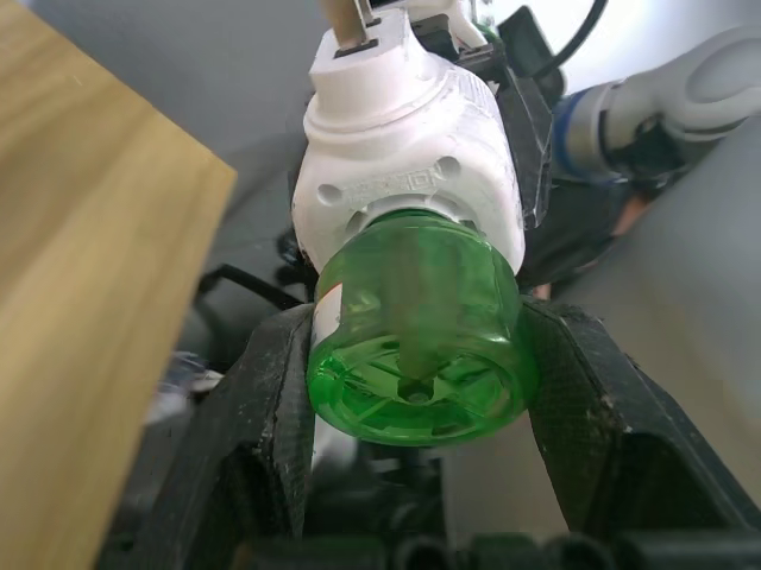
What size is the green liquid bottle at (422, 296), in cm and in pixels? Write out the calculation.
True span ≈ 4.5 cm
Opposite edges: (422, 210), (422, 444)
Apparent span = 444 - 210 = 234 px
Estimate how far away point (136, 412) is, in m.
0.290
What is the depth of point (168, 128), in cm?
48.3
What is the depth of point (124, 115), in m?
0.441
